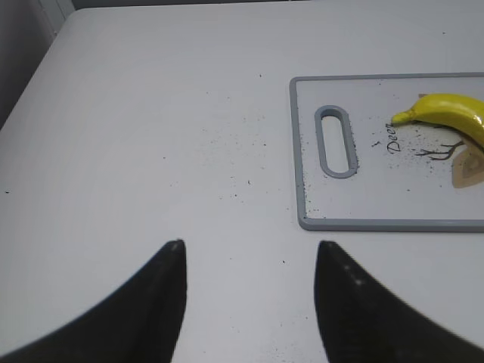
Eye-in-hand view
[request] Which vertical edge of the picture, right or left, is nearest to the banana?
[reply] right
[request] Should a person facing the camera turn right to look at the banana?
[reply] no
